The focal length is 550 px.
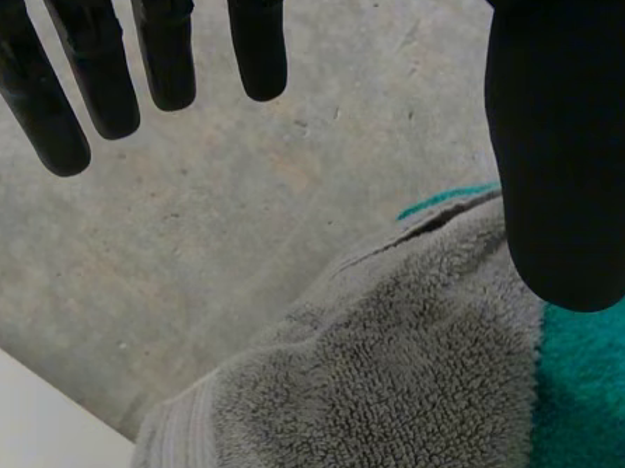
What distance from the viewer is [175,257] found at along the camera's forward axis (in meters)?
0.441

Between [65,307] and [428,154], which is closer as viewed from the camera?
[65,307]

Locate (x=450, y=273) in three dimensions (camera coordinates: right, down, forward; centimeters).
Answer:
(5.3, 1.6, 21.9)

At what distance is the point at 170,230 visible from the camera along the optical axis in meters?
0.440

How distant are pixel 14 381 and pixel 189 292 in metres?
0.146

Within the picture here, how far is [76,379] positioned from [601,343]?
38.0cm

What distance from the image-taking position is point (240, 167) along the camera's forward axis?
0.454 metres

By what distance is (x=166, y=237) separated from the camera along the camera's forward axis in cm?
43.9

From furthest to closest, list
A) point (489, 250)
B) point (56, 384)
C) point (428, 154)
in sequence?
point (428, 154) > point (56, 384) > point (489, 250)

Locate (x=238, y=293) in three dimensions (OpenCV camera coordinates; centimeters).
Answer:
(-6.1, 5.0, 45.2)

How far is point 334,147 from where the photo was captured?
0.472 m

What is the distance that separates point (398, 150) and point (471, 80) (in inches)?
3.63

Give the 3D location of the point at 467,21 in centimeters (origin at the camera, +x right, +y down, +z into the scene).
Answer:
(13.4, -18.5, 50.1)

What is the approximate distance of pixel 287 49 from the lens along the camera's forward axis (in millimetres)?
463

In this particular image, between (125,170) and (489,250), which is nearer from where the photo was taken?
(489,250)

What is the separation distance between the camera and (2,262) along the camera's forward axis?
410mm

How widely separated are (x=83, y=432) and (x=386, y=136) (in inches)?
13.36

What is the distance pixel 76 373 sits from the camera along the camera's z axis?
422 millimetres

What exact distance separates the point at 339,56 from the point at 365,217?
0.138 metres

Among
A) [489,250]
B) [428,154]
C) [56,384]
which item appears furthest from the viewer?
[428,154]

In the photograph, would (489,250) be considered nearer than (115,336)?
Yes

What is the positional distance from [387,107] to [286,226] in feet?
0.442

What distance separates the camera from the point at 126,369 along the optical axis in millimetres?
431
